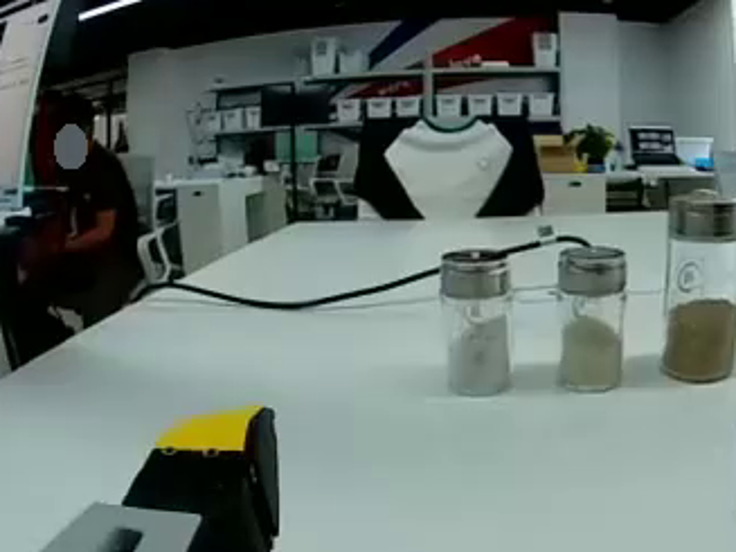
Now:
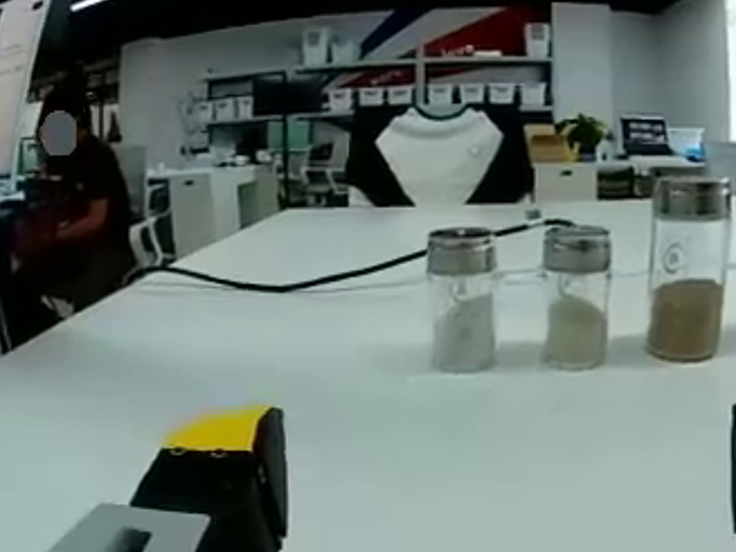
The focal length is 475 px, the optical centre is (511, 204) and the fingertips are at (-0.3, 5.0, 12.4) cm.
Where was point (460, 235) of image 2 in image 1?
[474, 258]
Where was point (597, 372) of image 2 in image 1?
[613, 394]
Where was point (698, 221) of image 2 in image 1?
[714, 242]
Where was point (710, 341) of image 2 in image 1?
[725, 361]
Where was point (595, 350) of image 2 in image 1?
[611, 372]
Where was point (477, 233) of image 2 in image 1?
[492, 256]
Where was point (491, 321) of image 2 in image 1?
[506, 342]
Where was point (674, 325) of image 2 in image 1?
[689, 346]
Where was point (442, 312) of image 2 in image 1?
[456, 334]
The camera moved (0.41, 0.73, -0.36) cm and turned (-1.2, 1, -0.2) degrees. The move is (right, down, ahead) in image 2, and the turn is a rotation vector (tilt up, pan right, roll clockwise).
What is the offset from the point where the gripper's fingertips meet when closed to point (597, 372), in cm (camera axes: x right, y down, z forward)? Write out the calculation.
Match in image 1: (613, 394)
Lens distortion: too large to triangulate
Depth ≈ 29.7 cm
Right of the camera ≈ 5.7 cm
Down from the camera ≈ 11.2 cm
Offset = (right, down, depth) − fingertips = (5.7, 11.2, 29.7) − (-0.3, 5.0, 12.4) = (6.0, 6.2, 17.3) cm
Between the fingers? no
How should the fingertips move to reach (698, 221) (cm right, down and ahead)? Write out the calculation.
Match in image 1: (714, 242)
Lens distortion: too large to triangulate
Depth ≈ 29.1 cm
Right of the camera ≈ 12.1 cm
Down from the camera ≈ 1.2 cm
Offset = (right, down, depth) − fingertips = (12.1, 1.2, 29.1) − (-0.3, 5.0, 12.4) = (12.4, -3.8, 16.7) cm
Between the fingers? no
